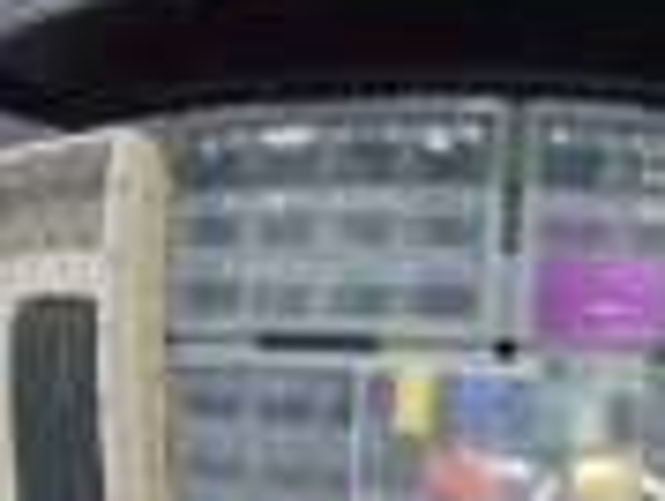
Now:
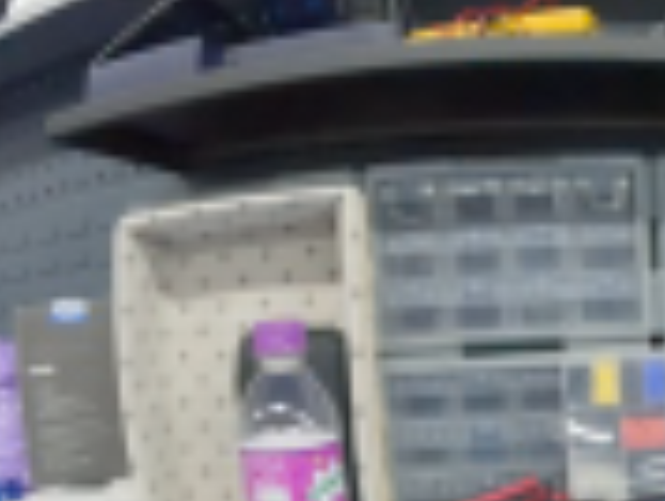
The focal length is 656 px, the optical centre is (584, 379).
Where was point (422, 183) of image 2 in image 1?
[236, 130]
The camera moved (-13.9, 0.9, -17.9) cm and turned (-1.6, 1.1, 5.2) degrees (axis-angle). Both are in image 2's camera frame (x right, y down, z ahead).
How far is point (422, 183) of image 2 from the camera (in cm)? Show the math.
Match in image 1: (236, 130)
Lens distortion: too large to triangulate
Depth ≈ 59.5 cm
